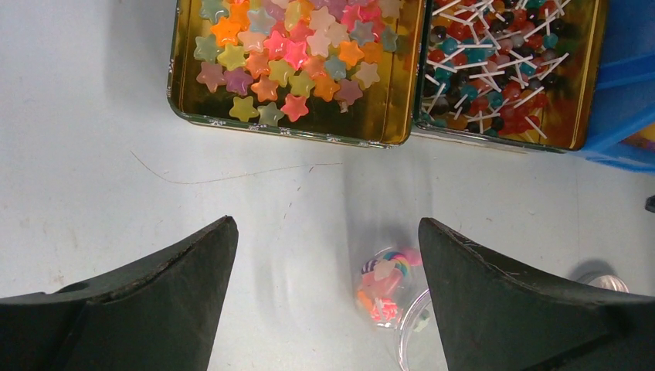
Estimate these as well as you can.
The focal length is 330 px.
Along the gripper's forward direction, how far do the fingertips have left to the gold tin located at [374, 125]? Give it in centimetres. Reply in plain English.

14.6 cm.

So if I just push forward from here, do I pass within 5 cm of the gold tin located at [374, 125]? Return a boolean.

false

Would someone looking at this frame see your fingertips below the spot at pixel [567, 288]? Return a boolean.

False.

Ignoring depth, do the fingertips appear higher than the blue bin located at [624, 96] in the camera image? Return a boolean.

False.

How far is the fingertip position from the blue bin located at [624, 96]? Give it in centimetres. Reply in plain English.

I'd put it at 29.3 cm.

